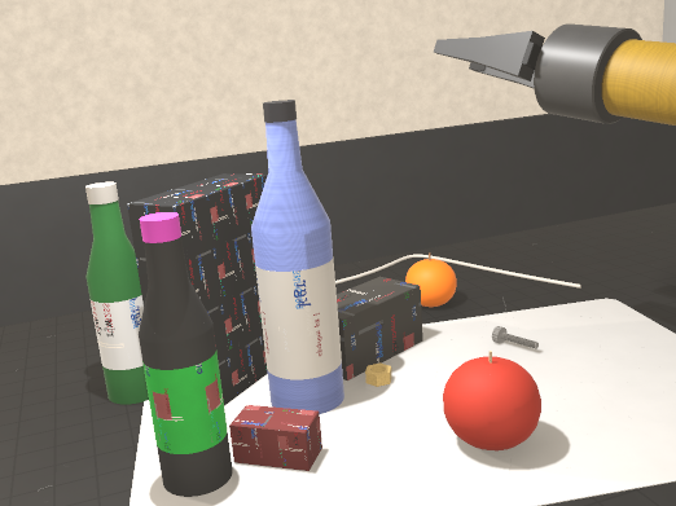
So how far is the nut located at (378, 374) from the bottle located at (181, 368)?
257 mm

Is the nut located at (378, 374) out past 1100 mm from the camera? True or false?
false

Tell me: the spot at pixel (192, 492) or the spot at pixel (337, 363), which is nearer the camera?
the spot at pixel (192, 492)

